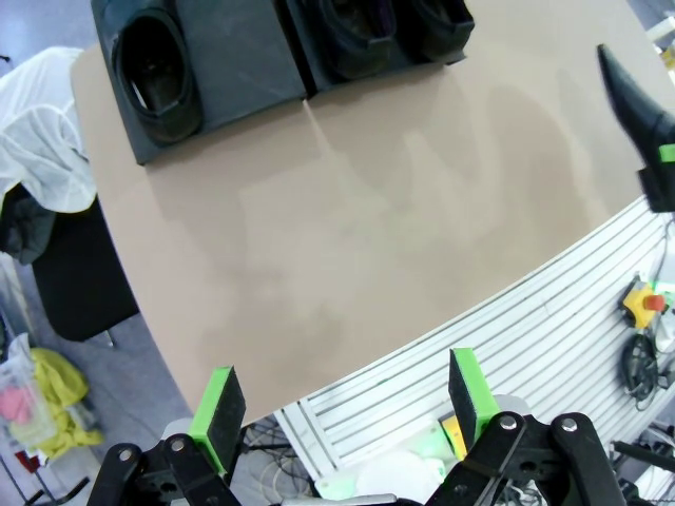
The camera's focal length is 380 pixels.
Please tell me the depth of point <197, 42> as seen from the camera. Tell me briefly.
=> Depth: 14.8 inches.
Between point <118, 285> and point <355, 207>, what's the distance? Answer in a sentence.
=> I get 29.9 inches.
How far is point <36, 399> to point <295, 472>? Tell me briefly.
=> Looks like 41.3 inches.
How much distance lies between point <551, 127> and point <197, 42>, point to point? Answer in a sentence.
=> They're about 21.1 inches apart.
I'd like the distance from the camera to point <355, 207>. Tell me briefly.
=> About 19.0 inches from the camera.
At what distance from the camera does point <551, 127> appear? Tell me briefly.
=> Around 21.0 inches.
